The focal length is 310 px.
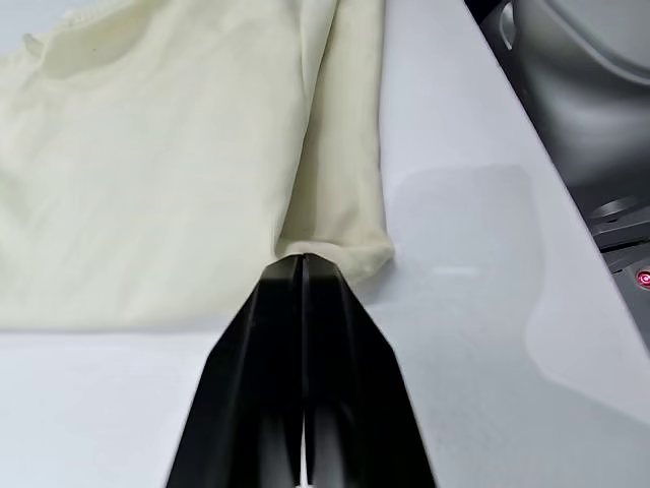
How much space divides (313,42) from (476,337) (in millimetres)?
156

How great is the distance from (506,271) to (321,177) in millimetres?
81

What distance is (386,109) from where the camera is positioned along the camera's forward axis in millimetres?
150

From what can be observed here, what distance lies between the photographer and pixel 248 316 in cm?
6.8

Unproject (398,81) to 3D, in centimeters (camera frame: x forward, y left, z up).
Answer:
(15.6, -3.8, 8.8)

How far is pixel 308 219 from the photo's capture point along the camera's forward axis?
4.97 inches

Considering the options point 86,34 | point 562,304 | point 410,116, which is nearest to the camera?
point 562,304

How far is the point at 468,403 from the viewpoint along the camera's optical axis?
10.3 cm

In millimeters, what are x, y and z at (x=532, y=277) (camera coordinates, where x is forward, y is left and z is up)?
(111, -75, -7)

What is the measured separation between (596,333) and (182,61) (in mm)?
259

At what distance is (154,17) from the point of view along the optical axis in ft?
0.738

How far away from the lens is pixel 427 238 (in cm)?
12.5

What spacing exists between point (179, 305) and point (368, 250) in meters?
0.080

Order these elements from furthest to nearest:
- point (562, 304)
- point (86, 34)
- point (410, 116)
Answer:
point (86, 34), point (410, 116), point (562, 304)

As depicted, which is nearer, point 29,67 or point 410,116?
point 410,116

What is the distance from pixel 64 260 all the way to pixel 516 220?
223mm

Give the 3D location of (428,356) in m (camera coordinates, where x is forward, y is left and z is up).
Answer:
(0.110, -0.037, -0.036)

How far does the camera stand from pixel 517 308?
109mm

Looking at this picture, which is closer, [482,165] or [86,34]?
[482,165]

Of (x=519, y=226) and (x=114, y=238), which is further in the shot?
(x=114, y=238)

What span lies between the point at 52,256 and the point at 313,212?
6.18 inches

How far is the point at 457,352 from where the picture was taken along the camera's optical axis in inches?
4.28

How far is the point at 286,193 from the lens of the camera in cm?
12.8
